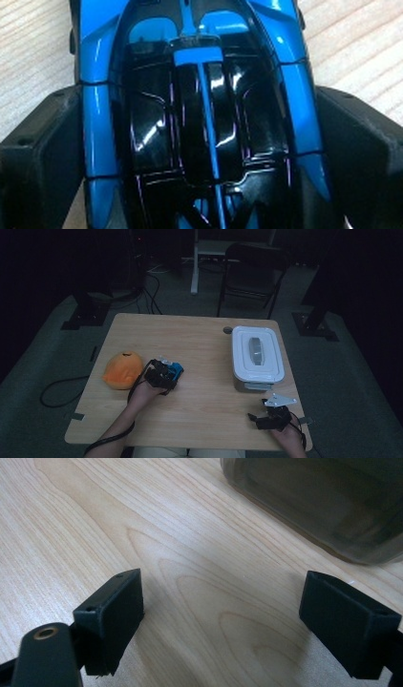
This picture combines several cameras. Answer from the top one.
[INFO] the car located at [195, 66] depth (from camera): 78 mm
[INFO] the spot at [49, 219] camera range: 67 mm
[INFO] estimated 3D distance, the car located at [195, 66] to the spot at [249, 61]: 14 mm
[INFO] the spot at [307, 195] camera depth: 78 mm
[INFO] camera depth of the spot at [97, 24]: 82 mm
[INFO] distance camera to the spot at [159, 149]: 76 mm
